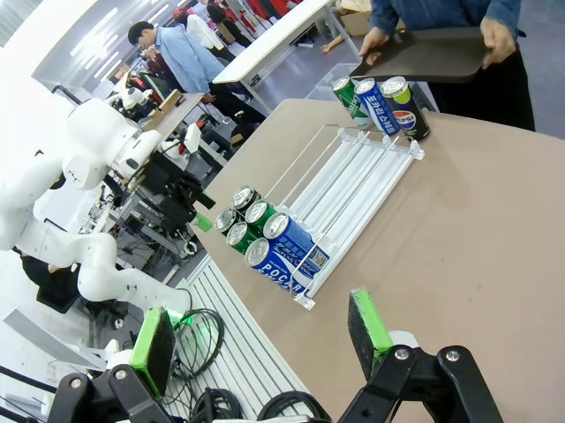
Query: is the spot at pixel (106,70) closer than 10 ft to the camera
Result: no
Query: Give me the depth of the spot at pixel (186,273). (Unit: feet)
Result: The spot at pixel (186,273) sits about 8.9 ft away.
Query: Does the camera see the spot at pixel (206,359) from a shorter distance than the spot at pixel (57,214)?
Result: yes
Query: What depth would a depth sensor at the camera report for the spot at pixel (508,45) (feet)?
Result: Somewhere near 1.6 ft.
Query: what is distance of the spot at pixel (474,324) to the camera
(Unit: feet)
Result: Approximately 1.2 ft.
